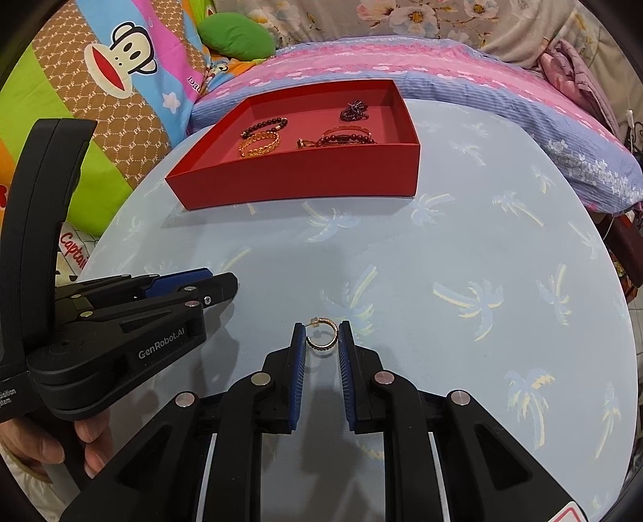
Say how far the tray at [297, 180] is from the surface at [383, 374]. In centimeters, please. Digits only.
16.8
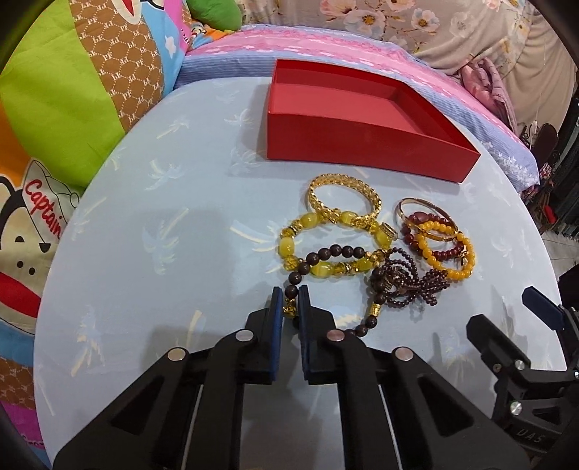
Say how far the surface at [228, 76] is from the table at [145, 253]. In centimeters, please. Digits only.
43.3
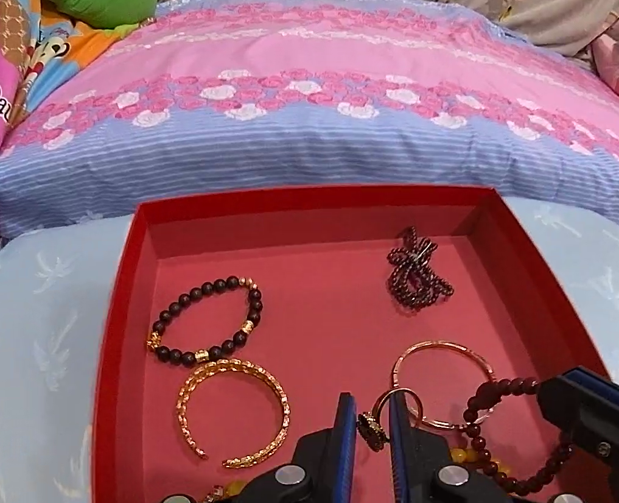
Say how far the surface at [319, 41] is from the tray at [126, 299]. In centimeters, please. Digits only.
49.4
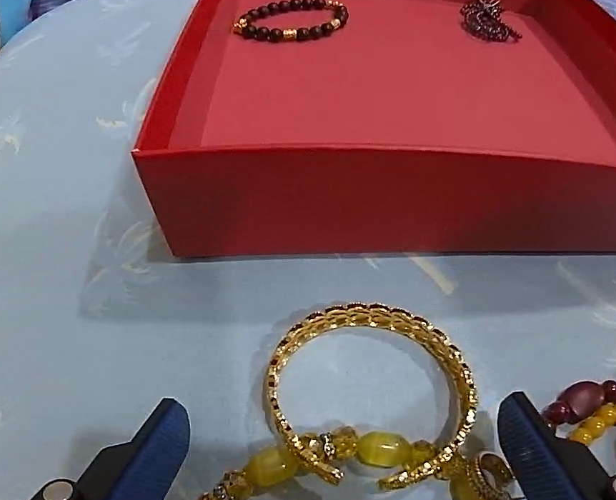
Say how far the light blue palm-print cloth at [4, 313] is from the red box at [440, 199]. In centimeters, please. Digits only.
15.8
